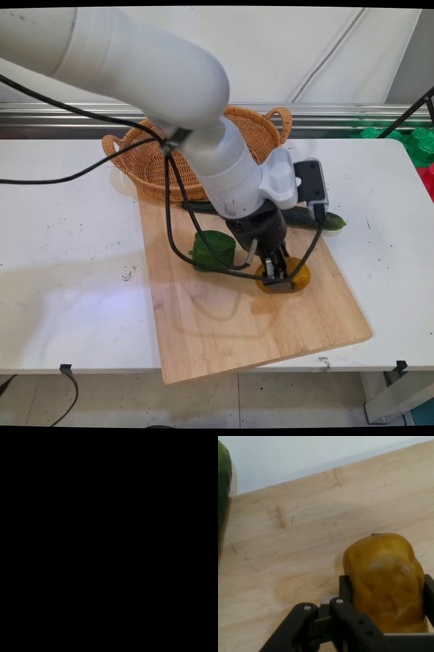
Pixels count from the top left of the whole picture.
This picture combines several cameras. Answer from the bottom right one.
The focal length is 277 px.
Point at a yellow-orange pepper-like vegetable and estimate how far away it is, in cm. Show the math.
Pixel: (386, 578)
Edge pixels: (352, 586), (424, 581)
Size in pixels = sqrt((424 - 352)^2 + (586 - 581)^2) = 72 px
Actual size ≈ 4.3 cm
Distance = focal length * actual size / size in pixels = 277 * 4.3 / 72 = 16.5 cm
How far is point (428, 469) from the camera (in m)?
0.24
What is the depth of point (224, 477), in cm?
25.0
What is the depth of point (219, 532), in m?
0.24
